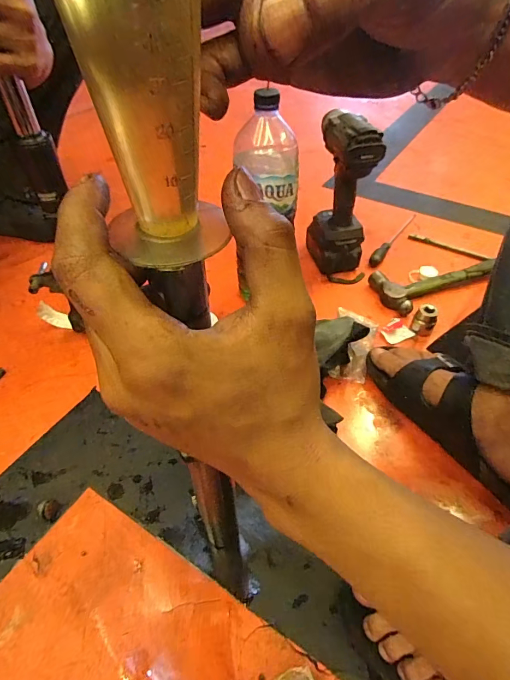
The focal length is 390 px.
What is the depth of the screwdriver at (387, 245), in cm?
80.6
